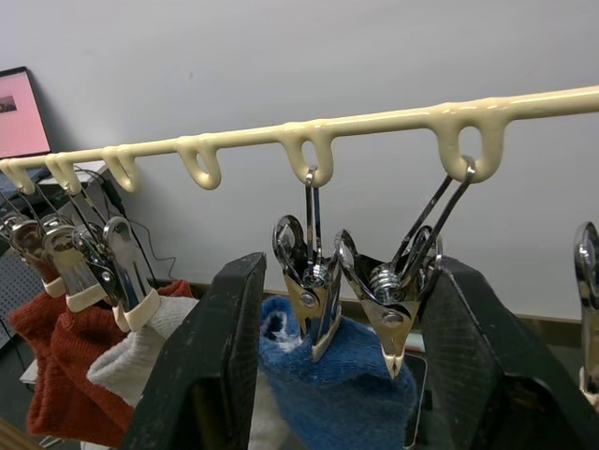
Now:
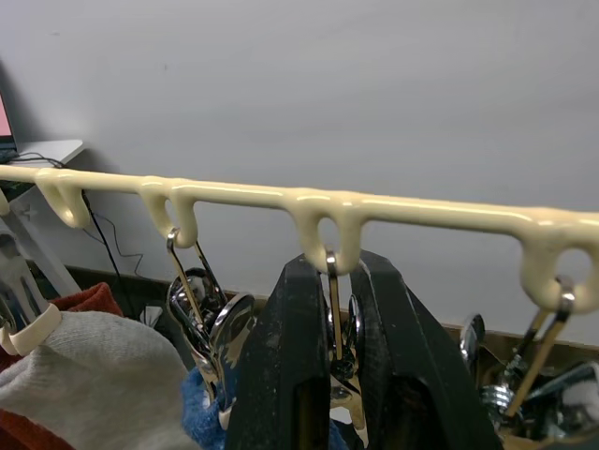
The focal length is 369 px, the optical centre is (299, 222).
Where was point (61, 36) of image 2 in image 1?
[90, 51]
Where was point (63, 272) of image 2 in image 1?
hidden
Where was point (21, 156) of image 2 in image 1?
hidden
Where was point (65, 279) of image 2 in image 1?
hidden
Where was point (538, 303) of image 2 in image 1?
on the gripper
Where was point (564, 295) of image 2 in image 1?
on the gripper
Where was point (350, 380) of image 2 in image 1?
on the gripper
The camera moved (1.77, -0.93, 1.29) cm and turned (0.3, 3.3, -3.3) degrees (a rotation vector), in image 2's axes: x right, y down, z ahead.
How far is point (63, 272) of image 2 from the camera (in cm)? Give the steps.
In image 1: hidden, so can't triangulate
Depth ≈ 97.0 cm
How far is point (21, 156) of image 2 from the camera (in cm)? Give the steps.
In image 1: hidden, so can't triangulate
Depth ≈ 91.3 cm
